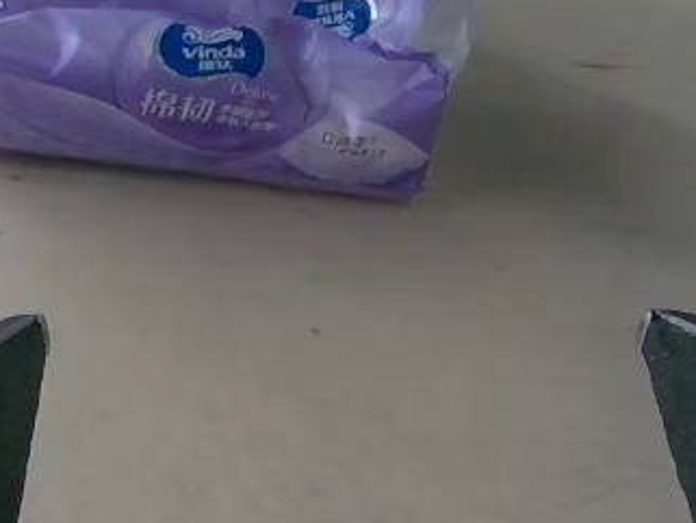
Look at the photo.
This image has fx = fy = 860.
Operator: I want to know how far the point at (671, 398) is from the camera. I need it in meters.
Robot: 0.10 meters
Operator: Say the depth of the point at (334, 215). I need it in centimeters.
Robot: 22 centimeters
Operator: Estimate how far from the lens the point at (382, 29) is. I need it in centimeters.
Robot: 22 centimeters
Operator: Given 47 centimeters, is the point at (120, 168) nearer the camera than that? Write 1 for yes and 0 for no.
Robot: 1
